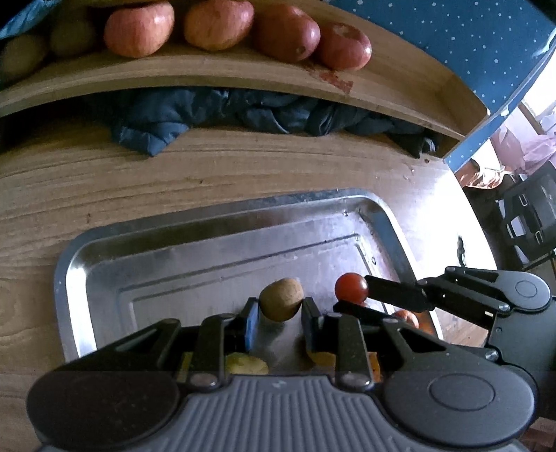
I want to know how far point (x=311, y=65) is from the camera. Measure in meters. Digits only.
0.250
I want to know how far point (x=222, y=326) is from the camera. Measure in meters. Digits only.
0.088
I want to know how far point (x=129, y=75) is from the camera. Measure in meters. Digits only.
0.161
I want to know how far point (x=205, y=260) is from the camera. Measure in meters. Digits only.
0.183
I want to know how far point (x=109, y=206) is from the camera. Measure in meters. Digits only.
0.177
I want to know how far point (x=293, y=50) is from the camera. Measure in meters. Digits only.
0.214
